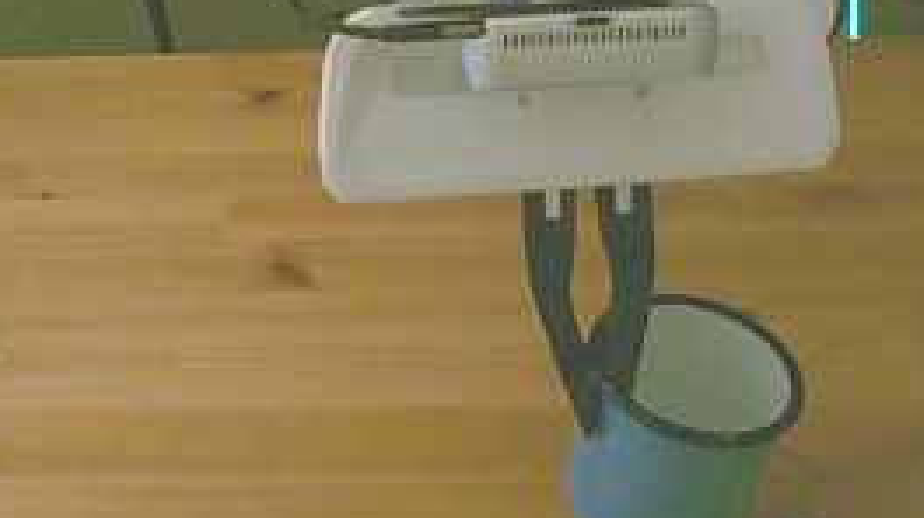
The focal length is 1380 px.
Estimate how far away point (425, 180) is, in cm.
51.7
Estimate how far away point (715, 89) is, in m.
0.526
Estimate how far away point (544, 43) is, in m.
0.520
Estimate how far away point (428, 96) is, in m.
0.514
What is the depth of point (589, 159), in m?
0.523
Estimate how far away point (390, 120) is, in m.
0.513
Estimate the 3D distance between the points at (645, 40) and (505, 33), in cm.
5.3
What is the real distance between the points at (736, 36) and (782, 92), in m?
0.028
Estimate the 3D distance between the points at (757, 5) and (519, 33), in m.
0.091
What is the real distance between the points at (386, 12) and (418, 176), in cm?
6.3
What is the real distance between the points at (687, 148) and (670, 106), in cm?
1.7
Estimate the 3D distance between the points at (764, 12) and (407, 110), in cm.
14.0
